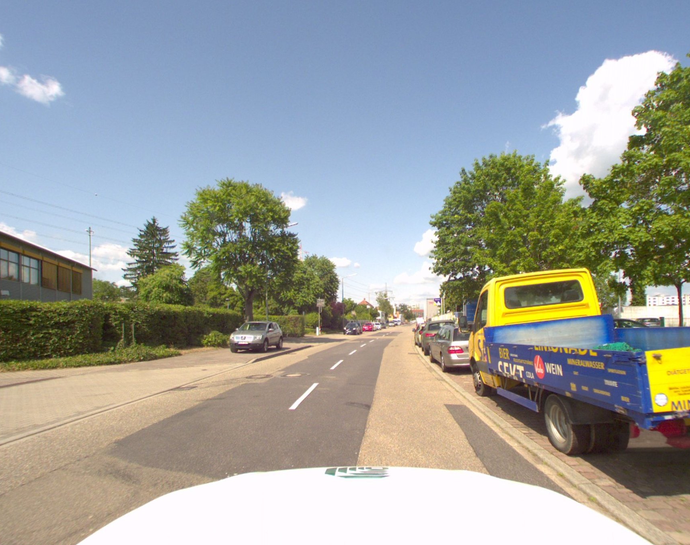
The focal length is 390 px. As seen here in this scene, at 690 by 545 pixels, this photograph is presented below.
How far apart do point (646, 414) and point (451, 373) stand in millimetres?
9072

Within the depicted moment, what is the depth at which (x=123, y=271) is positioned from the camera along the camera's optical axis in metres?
66.6

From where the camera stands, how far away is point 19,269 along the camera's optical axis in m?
27.1

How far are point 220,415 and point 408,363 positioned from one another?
9423mm

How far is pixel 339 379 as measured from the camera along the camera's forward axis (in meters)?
10.5

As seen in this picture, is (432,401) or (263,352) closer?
(432,401)

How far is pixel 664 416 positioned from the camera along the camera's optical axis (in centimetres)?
327

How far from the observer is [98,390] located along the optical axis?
30.4 feet

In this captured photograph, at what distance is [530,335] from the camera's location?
6615 mm

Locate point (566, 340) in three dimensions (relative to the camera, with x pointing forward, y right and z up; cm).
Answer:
(657, 382, -115)

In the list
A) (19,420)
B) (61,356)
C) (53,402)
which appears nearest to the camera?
(19,420)

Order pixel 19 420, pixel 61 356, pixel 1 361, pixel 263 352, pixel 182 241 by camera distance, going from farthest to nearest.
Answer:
pixel 182 241
pixel 263 352
pixel 61 356
pixel 1 361
pixel 19 420

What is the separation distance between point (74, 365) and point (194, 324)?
933 cm

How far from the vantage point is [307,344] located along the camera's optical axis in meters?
28.8

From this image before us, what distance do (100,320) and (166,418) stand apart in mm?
10727

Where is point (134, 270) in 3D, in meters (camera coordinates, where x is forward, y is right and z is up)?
(67.41, -35.80, 0.15)

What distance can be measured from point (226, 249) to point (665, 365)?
1057 inches

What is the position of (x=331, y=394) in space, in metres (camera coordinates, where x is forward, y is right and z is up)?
(8.19, -0.28, -2.59)

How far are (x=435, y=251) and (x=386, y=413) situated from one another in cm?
2659

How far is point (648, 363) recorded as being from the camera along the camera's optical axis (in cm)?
285

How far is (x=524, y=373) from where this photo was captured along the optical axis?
4.92 m

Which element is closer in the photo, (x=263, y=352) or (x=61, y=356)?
(x=61, y=356)

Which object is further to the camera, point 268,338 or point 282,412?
point 268,338
